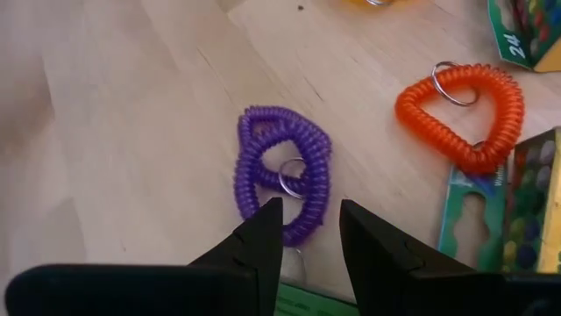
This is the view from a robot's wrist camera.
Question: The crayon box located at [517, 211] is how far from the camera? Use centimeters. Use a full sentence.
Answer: The estimated depth of the crayon box located at [517, 211] from the camera is 9.2 cm.

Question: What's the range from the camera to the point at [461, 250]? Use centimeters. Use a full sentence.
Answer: The point at [461, 250] appears at a camera distance of 10.6 cm.

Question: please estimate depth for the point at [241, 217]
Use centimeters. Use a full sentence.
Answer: From the lens, the point at [241, 217] is about 13.5 cm away.

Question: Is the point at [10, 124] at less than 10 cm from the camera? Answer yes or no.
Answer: No

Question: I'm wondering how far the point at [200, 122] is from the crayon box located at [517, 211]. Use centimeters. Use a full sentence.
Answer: Between the crayon box located at [517, 211] and the point at [200, 122], the distance is 15.1 cm.

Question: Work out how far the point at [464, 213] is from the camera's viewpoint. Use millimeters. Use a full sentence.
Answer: The depth of the point at [464, 213] is 110 mm.

